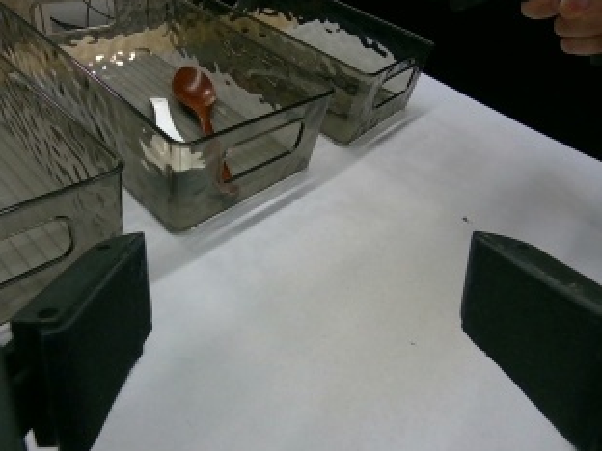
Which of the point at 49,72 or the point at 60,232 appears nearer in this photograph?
the point at 60,232

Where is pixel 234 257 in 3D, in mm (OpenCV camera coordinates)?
(-46, 22, 285)

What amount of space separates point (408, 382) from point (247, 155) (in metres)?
0.223

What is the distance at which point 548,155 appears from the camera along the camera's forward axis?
0.513m

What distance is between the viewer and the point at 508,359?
0.277 ft

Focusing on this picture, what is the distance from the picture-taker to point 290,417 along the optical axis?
218mm

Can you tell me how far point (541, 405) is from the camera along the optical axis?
0.255 feet

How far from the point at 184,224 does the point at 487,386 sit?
219 mm

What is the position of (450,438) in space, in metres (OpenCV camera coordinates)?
(0.081, 0.117, 0.233)

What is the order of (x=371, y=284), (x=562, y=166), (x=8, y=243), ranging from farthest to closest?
(x=562, y=166) → (x=371, y=284) → (x=8, y=243)

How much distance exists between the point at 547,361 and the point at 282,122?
24.7 centimetres

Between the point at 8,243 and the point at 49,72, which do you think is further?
the point at 49,72

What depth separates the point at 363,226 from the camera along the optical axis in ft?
1.118

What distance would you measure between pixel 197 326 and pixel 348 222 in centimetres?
15.2

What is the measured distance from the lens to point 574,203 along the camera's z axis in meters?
0.446

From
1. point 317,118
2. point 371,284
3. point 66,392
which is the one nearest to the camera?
point 66,392

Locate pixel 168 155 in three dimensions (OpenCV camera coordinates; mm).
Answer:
(-78, -42, 243)

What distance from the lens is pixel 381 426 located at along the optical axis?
0.227 metres

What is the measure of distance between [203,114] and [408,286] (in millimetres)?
229

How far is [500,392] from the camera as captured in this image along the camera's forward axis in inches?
10.31

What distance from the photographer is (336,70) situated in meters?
0.378

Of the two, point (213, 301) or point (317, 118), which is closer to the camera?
point (213, 301)

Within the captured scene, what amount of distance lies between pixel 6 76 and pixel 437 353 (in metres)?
0.337
